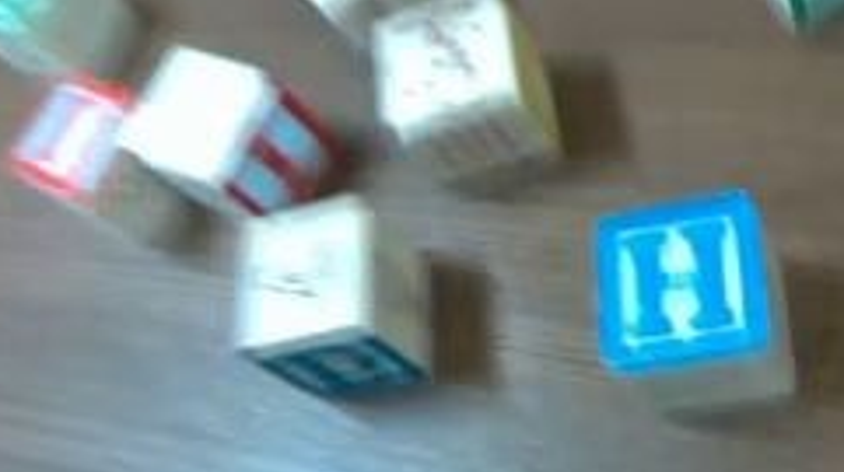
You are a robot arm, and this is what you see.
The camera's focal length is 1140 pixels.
- Could you tell me the width of the blue-marked cube near (695, 333)? Reply in plain English.
- About 3.2 centimeters across.
